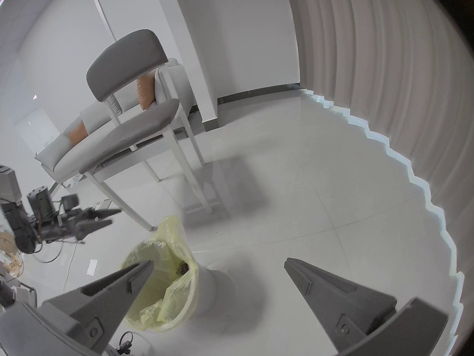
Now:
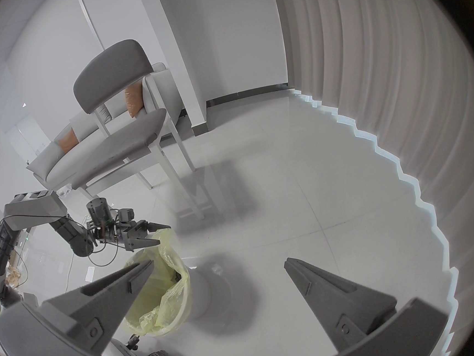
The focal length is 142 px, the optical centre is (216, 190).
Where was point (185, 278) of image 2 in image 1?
[193, 270]
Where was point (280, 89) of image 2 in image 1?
[292, 89]
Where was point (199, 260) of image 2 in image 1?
[206, 255]
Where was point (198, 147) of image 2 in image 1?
[208, 142]
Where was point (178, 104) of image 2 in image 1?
[189, 100]
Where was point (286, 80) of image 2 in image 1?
[298, 80]
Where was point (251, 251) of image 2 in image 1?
[260, 248]
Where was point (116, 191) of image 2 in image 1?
[123, 183]
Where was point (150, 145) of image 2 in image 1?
[163, 129]
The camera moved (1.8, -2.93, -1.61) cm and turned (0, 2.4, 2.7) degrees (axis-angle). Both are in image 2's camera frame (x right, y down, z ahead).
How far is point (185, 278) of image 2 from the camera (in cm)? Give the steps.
Same point in image 1: (193, 270)
Lens distortion: too large to triangulate
Estimated depth: about 27.3 cm
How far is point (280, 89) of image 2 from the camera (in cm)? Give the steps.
Same point in image 1: (292, 89)
Lens distortion: too large to triangulate
Estimated depth: about 151.5 cm
